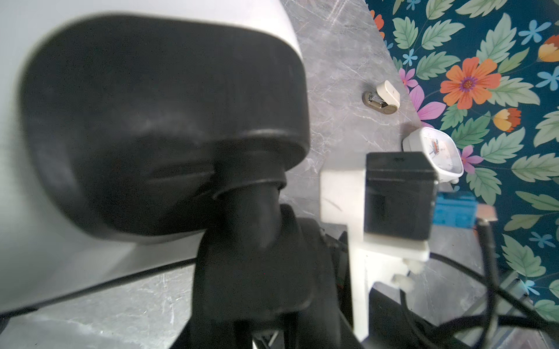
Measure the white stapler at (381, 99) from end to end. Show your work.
True span: about 6.1 cm
Endpoints: (375, 87), (389, 114)
Span in the image = sqrt((389 - 375)^2 + (114 - 87)^2) = 30 px
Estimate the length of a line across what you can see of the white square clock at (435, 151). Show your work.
True span: about 11.1 cm
Endpoints: (413, 131), (461, 175)
Span in the image = sqrt((461 - 413)^2 + (175 - 131)^2) = 65 px
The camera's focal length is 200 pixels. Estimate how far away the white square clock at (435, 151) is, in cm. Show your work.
Depth = focal length * true span / span in the image = 200 * 11.1 / 65 = 34.2 cm
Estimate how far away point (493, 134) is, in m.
0.36
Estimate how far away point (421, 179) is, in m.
0.08
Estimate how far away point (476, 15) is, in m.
0.34
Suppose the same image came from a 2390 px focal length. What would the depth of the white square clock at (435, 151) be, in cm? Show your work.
Depth = focal length * true span / span in the image = 2390 * 11.1 / 65 = 408.1 cm
